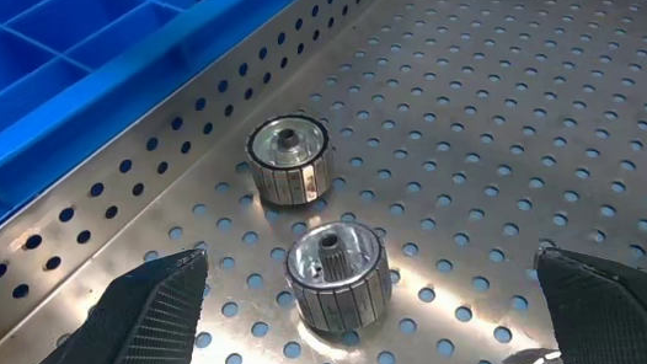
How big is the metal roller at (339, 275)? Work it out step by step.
Actual span ≈ 4.6 cm
Endpoints: (321, 225), (360, 328)
Apparent span = sqrt((360 - 321)^2 + (328 - 225)^2) = 110 px
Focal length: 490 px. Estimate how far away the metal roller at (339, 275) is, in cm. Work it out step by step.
Distance from the camera = focal length * actual span / apparent span = 490 * 4.6 / 110 = 20.5 cm
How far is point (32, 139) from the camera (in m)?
0.195
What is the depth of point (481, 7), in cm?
35.9
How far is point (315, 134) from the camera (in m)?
0.244
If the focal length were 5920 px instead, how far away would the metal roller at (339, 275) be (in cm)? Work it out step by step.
Distance from the camera = focal length * actual span / apparent span = 5920 * 4.6 / 110 = 247.6 cm
